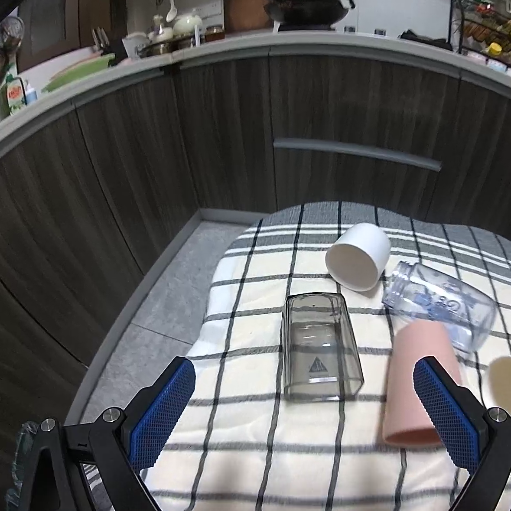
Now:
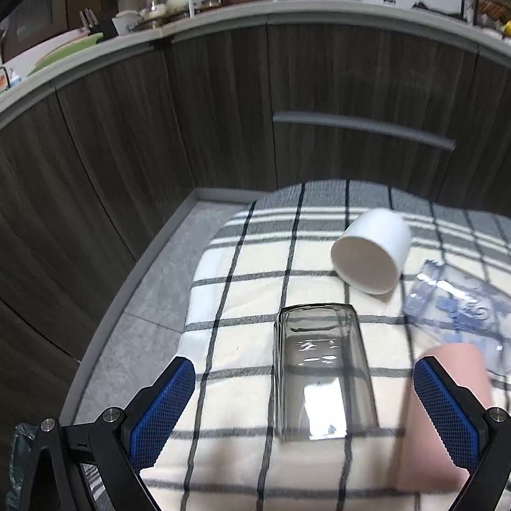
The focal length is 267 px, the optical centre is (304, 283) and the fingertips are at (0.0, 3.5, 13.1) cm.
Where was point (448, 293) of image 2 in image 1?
[424, 290]
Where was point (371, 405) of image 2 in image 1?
[359, 377]
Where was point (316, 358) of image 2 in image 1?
[314, 339]
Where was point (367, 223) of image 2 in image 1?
[354, 235]
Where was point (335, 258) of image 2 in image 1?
[329, 263]
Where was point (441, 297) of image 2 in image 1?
[417, 293]
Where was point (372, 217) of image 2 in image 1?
[358, 230]
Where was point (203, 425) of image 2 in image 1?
[222, 394]
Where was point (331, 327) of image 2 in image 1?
[326, 315]
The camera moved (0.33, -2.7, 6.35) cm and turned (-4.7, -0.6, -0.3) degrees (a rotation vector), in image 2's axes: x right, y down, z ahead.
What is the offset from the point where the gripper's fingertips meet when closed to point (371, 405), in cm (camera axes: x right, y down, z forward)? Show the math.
Same point in image 1: (359, 377)
Lens distortion: too large to triangulate
Depth by eye: about 19.7 cm
Right of the camera: about 5.5 cm
Down from the camera: about 10.0 cm
Offset = (right, down, depth) - fingertips = (5.5, 10.0, 19.7) - (0.0, 3.5, 13.1) = (5.5, 6.5, 6.6) cm
If I closed now, would that point be between the fingertips? no
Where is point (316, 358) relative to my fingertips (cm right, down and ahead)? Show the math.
Same point in image 1: (314, 339)
Lens distortion: small
Without the rotation = (314, 339) rotated by (4.7, 0.6, 0.3) degrees = (316, 317)
Shift in y = 317 - 358 = -41 px
Pixels from centre = 317 - 283 = 34 px
Depth = (focal length * move down - pixels from centre * move ahead) / shift = (267 * (-2.7) - 34 * 6.35) / (-41) = (-720.9 - 215.9) / (-41) = -936.8 / (-41) = 22.8 cm
Right of the camera: about 1.0 cm
Down from the camera: about 6.6 cm
Offset = (right, down, depth) - fingertips = (1.0, 6.6, 22.8) - (0.0, 3.5, 13.1) = (1.0, 3.1, 9.7) cm
If I closed now, would that point be between the fingertips? no
